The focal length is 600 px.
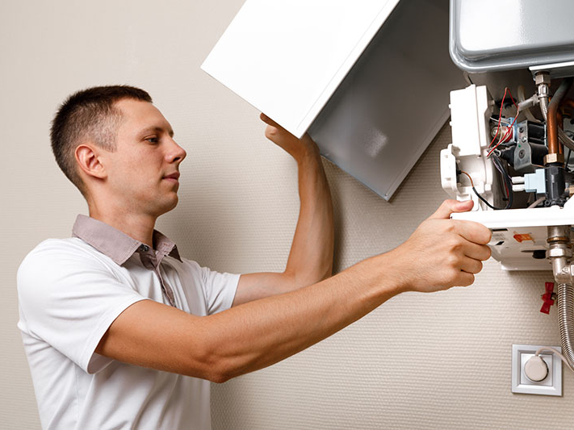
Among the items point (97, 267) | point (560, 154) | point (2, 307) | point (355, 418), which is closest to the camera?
point (560, 154)

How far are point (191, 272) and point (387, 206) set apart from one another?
1.54 feet

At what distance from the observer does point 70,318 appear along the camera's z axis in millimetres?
1009

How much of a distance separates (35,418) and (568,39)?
1646 millimetres

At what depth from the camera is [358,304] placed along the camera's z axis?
36.0 inches

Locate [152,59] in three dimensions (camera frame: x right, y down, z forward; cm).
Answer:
(-38, -44, 168)

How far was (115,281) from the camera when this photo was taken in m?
1.03

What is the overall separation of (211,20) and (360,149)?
68cm

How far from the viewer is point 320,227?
1.32m

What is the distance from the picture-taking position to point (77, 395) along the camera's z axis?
1.11 m

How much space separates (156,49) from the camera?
5.50ft

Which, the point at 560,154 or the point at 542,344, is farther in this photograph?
the point at 542,344

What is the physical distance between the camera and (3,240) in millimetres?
1833

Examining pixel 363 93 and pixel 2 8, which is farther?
pixel 2 8

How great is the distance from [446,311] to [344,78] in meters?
0.56

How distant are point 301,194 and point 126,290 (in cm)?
49

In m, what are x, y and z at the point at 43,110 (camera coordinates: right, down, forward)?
(-0.74, -0.32, 1.83)

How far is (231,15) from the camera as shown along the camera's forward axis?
5.15 ft

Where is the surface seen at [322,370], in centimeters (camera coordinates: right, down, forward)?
(8, 36, 136)

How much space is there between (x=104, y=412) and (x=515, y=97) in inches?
36.0

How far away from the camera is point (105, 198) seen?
1.27m

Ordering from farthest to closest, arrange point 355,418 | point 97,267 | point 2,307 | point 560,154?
point 2,307 > point 355,418 > point 97,267 > point 560,154
